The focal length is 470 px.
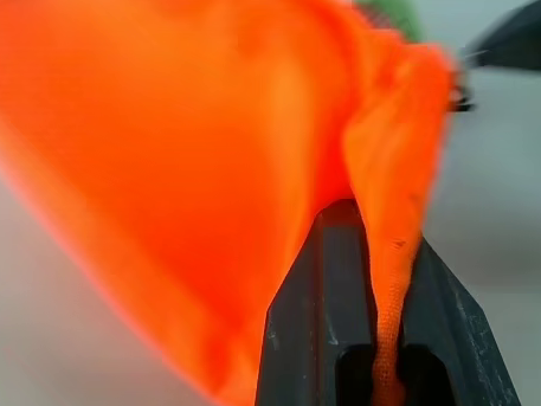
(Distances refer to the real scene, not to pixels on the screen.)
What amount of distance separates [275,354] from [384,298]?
0.017 m

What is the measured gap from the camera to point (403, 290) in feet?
0.212

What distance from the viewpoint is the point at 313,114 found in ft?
0.327

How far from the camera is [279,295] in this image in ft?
0.220

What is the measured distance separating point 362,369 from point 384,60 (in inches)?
2.64

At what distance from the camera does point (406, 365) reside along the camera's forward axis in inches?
2.41

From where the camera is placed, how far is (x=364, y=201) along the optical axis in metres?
0.076

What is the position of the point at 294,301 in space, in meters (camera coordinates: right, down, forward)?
(0.003, 0.014, 0.066)

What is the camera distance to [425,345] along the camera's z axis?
5.9 centimetres

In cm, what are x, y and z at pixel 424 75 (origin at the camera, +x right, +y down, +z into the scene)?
(3.0, -2.5, 8.7)

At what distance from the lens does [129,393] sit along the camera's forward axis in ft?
0.394

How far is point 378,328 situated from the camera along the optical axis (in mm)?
62

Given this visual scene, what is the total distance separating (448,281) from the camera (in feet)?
0.216

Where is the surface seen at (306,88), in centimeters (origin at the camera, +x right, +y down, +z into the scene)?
(0.8, -2.6, 10.5)

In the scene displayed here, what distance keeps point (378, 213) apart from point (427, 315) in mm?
17

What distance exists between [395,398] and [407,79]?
5.7cm
